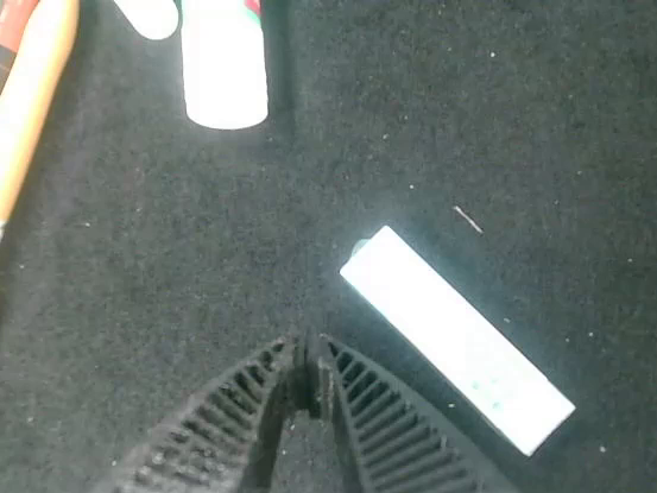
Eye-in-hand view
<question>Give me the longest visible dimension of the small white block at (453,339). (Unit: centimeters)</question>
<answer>6.0 centimeters</answer>
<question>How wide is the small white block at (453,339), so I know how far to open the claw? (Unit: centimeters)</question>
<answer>1.6 centimeters</answer>
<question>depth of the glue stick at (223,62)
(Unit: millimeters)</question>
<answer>133 millimeters</answer>
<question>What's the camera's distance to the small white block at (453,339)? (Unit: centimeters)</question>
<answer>12.4 centimeters</answer>
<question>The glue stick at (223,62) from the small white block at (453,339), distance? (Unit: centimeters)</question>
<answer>8.7 centimeters</answer>
